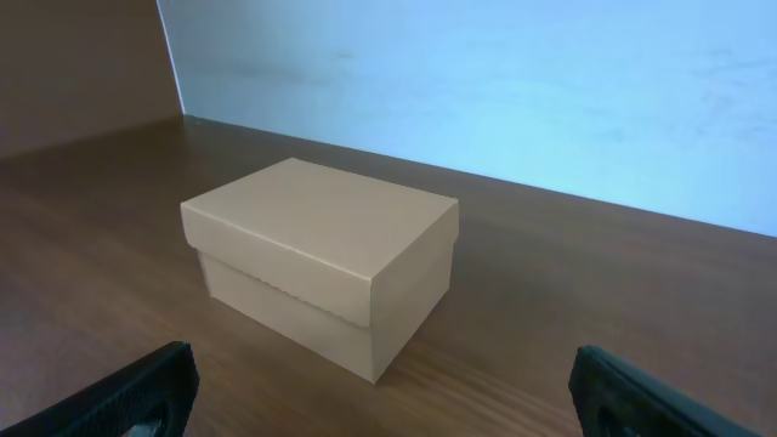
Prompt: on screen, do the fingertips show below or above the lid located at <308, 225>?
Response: below

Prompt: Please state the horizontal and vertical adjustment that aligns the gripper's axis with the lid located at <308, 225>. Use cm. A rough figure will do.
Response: 6 left / 6 down

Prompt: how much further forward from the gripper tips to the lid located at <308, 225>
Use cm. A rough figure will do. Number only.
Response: 20

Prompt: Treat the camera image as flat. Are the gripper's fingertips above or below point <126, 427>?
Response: above

